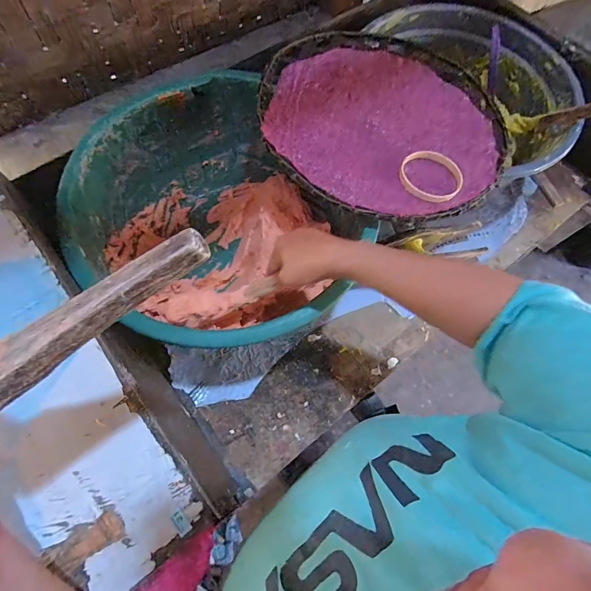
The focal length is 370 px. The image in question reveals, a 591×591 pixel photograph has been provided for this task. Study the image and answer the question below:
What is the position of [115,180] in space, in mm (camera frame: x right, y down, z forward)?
(-291, -186, 590)

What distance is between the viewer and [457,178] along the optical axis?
53.0 cm

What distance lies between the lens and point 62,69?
617 millimetres

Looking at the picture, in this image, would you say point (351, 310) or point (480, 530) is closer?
point (480, 530)

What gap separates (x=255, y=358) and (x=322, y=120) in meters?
0.397

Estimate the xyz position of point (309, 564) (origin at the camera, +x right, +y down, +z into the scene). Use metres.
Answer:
(0.010, 0.192, 0.261)

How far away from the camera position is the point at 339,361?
0.633 meters

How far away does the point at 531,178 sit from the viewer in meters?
0.801

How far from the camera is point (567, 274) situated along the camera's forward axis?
152.7cm

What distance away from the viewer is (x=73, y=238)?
1.564 feet

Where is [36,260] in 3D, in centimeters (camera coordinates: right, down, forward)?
(-29.3, -3.9, 41.3)

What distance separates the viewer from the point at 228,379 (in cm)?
61.4

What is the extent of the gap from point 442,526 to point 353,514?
0.246 ft

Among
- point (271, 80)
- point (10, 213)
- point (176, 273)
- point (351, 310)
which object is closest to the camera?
point (176, 273)

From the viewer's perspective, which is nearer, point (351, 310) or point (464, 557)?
point (464, 557)

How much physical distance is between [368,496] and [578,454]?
0.141m

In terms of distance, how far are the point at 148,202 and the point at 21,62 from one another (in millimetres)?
274

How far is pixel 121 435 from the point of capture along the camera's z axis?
35.4 centimetres

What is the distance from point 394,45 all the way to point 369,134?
0.750ft

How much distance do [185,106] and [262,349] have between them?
42.6cm

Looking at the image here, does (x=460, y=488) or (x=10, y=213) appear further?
(x=10, y=213)

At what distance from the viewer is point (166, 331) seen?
0.457 meters

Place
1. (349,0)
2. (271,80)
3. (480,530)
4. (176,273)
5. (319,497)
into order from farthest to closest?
1. (349,0)
2. (271,80)
3. (319,497)
4. (480,530)
5. (176,273)
